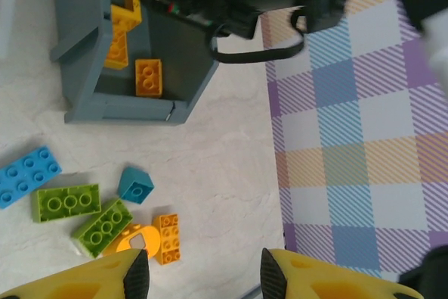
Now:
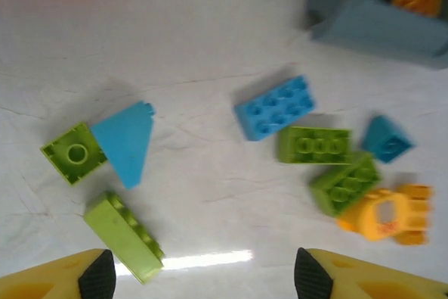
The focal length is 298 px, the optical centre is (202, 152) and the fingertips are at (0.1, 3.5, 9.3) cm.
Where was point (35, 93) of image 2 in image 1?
out of view
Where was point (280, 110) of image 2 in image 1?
[24, 178]
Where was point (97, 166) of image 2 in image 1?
out of view
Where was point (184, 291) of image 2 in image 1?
out of view
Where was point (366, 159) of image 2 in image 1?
[116, 204]
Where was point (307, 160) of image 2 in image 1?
[61, 215]
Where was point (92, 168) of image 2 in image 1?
out of view
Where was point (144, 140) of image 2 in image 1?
out of view
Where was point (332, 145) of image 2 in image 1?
[83, 199]
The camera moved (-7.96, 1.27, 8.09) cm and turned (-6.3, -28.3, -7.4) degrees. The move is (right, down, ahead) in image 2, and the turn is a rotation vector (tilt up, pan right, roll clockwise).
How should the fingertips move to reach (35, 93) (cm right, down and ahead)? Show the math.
Same point in image 1: out of view, so can't triangulate
Depth ~ 20.2 cm
Right of the camera ~ -11.5 cm
Down from the camera ~ -4.0 cm
From the fingertips = (right, down, depth) - fingertips = (-11.5, -4.0, 20.2) - (0.1, 3.5, 9.3) = (-11.6, -7.5, 10.9) cm
Between the fingers? no
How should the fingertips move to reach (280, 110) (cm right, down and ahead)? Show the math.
Same point in image 1: (24, 178)
Lens distortion: small
Without the rotation = (24, 178) rotated by (6.3, 28.3, 7.4) degrees = (189, 132)
Disparity in x = 189 - 280 = -91 px
Pixels from centre = 189 - 202 = -13 px
Depth = (focal length * move right - pixels from centre * move ahead) / disparity = (298 * (-7.96) - (-13) * 8.09) / (-91) = (-2372.08 - (-105.17)) / (-91) = -2266.91 / (-91) = 24.9 cm
Right of the camera = (x - centre x) * depth / focal length = (280 - 202) * 24.9 / 298 = 6.5 cm
Down from the camera = (y - centre y) * depth / focal length = (110 - 152) * 24.9 / 298 = -3.5 cm
From the fingertips = (right, down, depth) - fingertips = (6.5, -3.5, 24.9) - (0.1, 3.5, 9.3) = (6.4, -7.0, 15.6) cm
Between the fingers? no
